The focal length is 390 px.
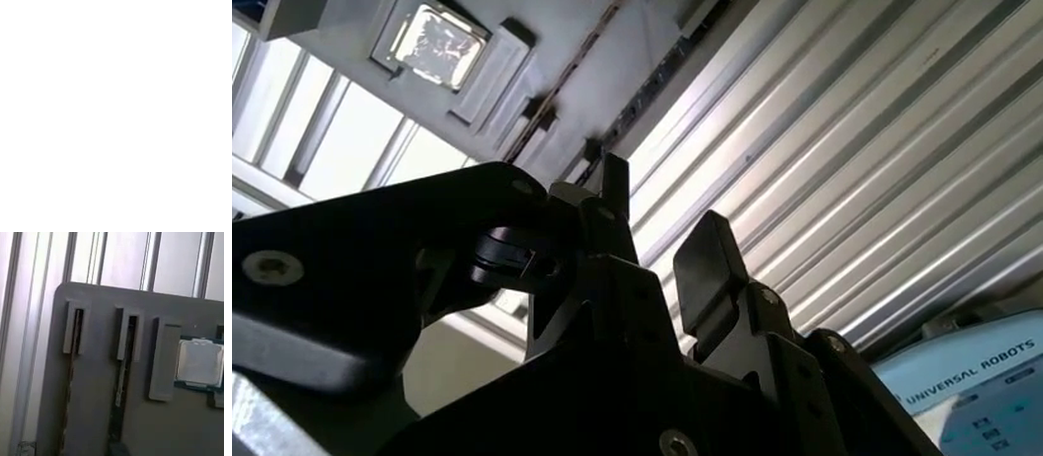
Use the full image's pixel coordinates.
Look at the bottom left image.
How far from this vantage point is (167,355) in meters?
0.282

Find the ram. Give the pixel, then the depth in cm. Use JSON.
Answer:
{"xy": [66, 400], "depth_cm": 27.5}

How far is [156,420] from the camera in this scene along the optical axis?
0.290m

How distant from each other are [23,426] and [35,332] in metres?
0.068

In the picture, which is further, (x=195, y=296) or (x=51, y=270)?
(x=195, y=296)

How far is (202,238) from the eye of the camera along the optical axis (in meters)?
0.299

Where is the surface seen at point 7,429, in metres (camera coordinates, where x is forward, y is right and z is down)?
(0.276, -0.076, 0.062)

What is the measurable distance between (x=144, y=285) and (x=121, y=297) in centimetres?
2.1

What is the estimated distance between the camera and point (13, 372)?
27.5 cm

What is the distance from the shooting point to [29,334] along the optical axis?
27.6 cm

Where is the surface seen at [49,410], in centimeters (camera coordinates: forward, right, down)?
(27.6, -4.4, 4.7)

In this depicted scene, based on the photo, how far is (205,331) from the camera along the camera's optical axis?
292 mm

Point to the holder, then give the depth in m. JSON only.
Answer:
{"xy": [202, 438], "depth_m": 0.297}

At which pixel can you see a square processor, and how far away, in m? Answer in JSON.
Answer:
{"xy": [202, 362], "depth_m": 0.285}

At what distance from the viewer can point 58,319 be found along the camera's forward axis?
10.81 inches

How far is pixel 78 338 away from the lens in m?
0.268

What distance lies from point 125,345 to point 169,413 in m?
0.063

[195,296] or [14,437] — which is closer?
[14,437]

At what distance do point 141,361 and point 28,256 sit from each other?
11.1cm

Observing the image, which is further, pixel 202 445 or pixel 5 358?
pixel 202 445
